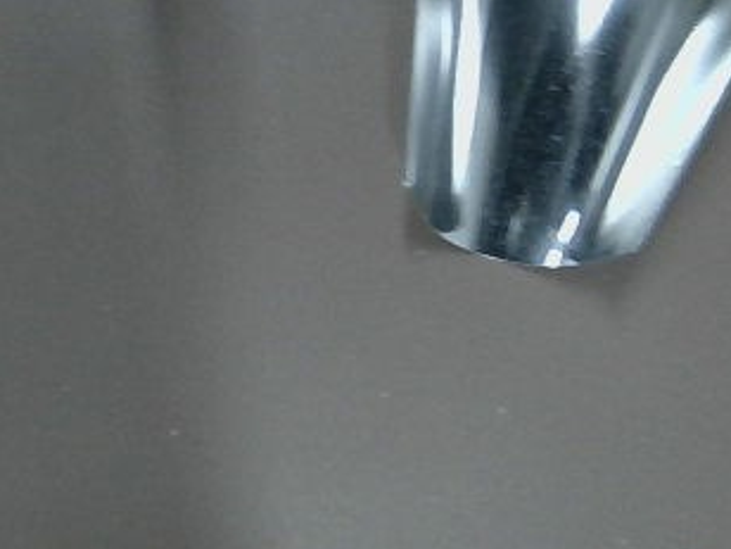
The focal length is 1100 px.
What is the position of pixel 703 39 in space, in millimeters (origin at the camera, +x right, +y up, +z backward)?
(93, 65, -320)

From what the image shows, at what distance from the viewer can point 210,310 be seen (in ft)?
1.105

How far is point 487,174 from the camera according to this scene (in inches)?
12.87

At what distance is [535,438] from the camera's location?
0.344m

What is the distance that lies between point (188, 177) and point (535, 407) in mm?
127

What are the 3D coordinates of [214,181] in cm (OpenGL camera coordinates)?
(-4.6, 2.9, -33.6)

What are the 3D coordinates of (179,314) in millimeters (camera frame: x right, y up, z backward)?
(-58, -12, -336)

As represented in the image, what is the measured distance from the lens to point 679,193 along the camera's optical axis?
0.344 meters

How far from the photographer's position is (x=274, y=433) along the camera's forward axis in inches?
13.34

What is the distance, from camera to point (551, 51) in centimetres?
31.8

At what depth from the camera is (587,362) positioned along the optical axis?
34.4 cm

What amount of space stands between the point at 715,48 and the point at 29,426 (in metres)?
0.230

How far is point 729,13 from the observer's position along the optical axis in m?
0.321

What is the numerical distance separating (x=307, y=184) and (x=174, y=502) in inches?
4.23

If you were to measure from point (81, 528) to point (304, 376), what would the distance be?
0.085 meters

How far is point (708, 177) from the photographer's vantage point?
1.131ft

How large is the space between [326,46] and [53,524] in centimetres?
17.1

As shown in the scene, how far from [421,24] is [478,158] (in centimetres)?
4.2
